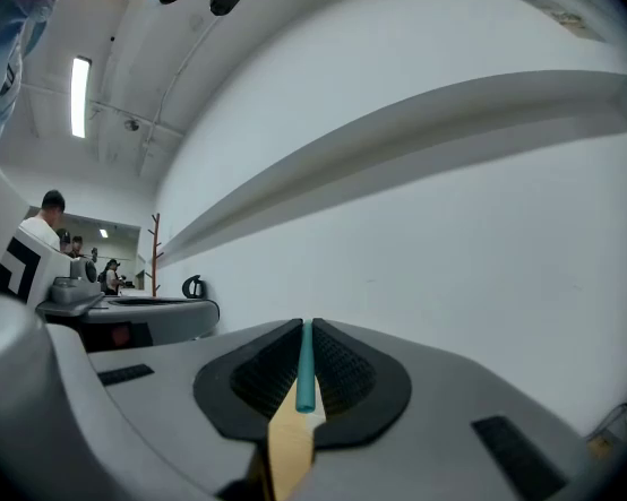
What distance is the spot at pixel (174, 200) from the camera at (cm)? Roughly 134.5 cm
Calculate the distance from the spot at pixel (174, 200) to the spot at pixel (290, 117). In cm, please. Roughly 151.8 cm
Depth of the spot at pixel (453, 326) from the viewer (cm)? Roughly 36.9 cm
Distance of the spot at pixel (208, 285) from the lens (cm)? Roughly 107.0 cm
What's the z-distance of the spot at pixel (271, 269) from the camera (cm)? Roughly 73.9 cm
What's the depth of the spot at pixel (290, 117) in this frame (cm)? Roughly 52.7 cm
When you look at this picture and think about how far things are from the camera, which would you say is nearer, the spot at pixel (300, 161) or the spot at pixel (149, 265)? The spot at pixel (300, 161)
